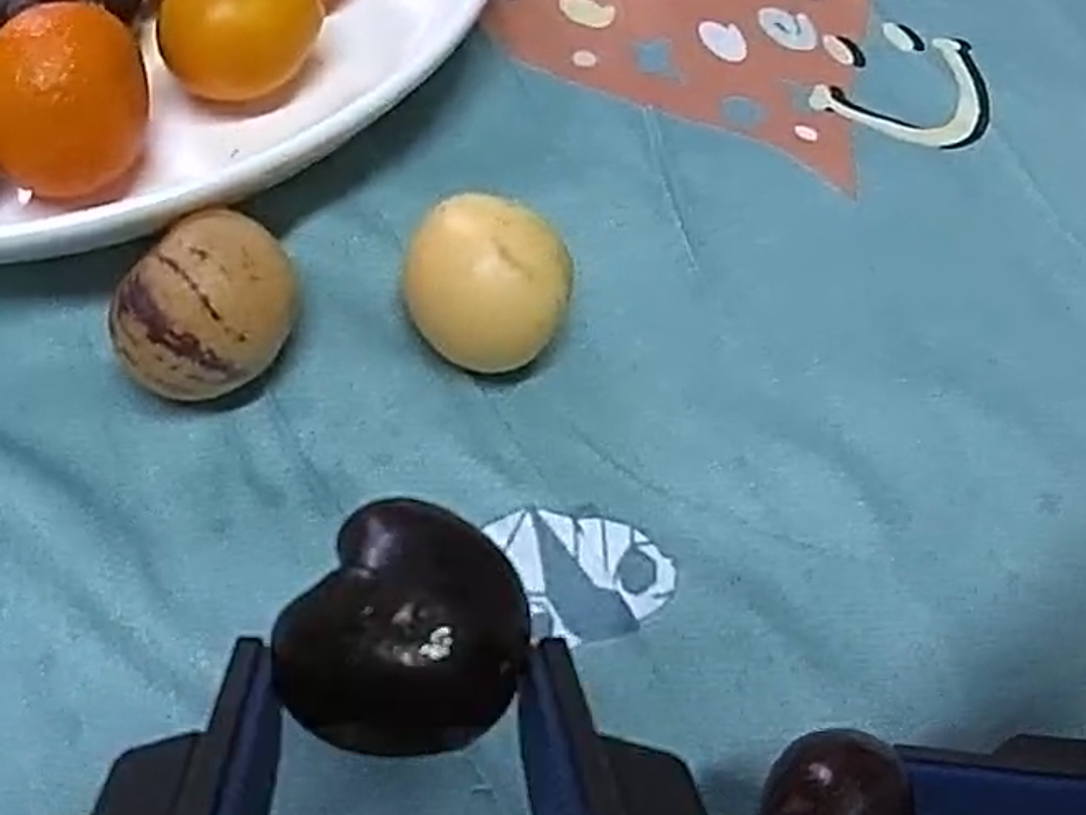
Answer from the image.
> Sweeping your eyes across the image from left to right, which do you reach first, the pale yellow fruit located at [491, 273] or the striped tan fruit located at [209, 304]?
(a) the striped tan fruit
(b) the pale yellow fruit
a
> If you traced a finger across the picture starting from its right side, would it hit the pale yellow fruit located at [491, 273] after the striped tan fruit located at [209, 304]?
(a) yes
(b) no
b
